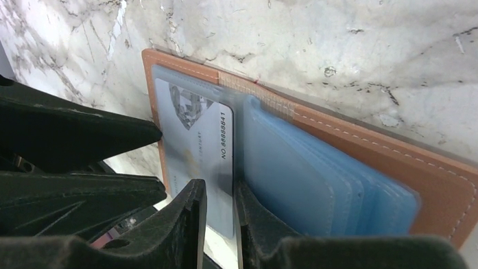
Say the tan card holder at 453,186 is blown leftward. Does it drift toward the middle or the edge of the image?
The middle.
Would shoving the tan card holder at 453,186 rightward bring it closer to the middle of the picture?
No.
